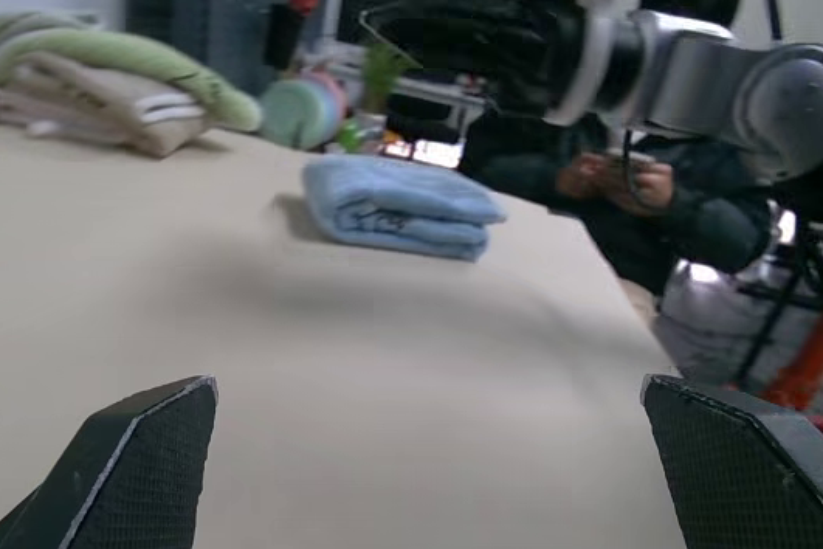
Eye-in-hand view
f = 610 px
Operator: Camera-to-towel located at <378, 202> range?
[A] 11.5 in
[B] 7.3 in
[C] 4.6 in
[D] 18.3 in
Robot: D
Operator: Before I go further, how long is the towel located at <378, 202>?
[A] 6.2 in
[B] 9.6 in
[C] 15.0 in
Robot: A
